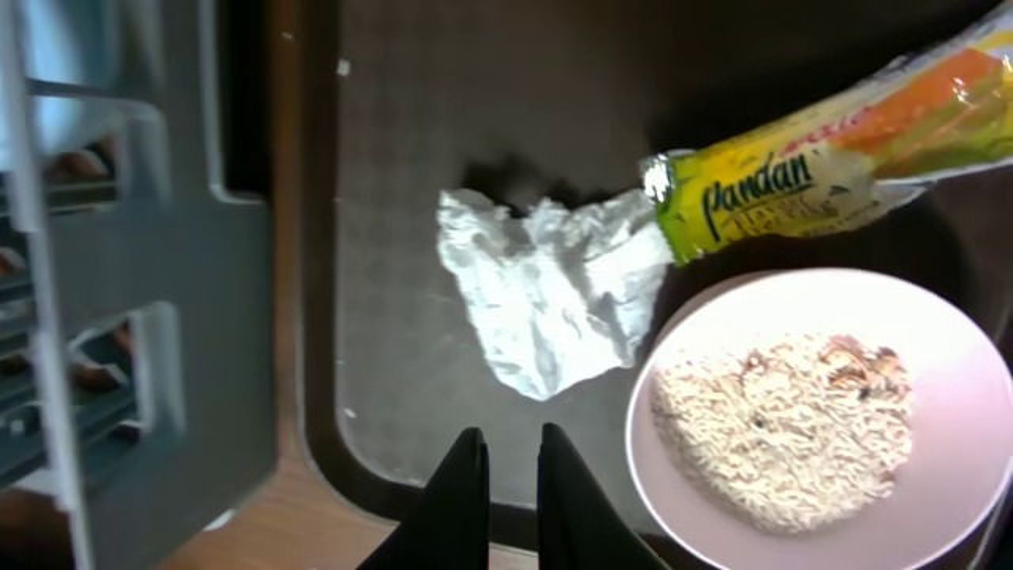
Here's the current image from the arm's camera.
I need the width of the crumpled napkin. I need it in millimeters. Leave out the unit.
80
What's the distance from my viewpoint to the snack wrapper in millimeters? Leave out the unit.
180
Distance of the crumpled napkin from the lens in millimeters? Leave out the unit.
198
